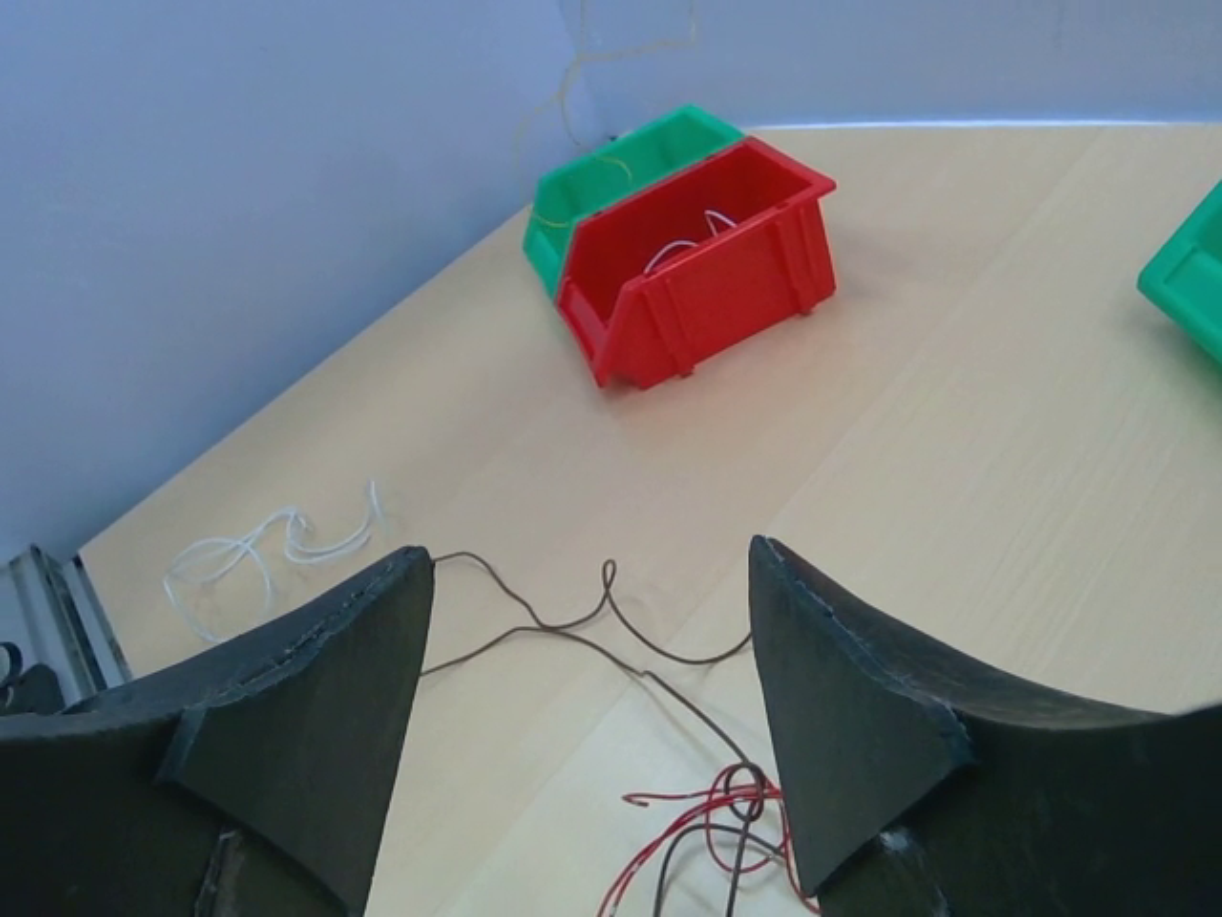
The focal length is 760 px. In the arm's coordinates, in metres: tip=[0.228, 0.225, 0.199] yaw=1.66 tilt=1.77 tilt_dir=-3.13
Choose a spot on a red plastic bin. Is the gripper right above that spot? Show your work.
Red plastic bin: pixel (642, 325)
Where the gripper would land: (788, 913)
Error right in the image ≈ -0.017 m
Error up in the image ≈ 0.305 m
Image right, in the arm's axes = (cos(yaw), sin(yaw)) = (cos(1.66), sin(1.66)) = (-0.089, 0.996)
Image up, in the arm's axes = (-sin(yaw), cos(yaw)) = (-0.996, -0.089)
Move = error right × image right + error up × image up = -0.017 × (-0.089, 0.996) + 0.305 × (-0.996, -0.089) = (-0.302, -0.044) m
Target = tip + move = (0.228, 0.225) + (-0.302, -0.044) = (-0.074, 0.181) m
Length of the move = √((-0.302)² + (-0.044)²) = 0.305 m
Lined up (within 0.02 m)? 0.305 ≥ 0.02, so no
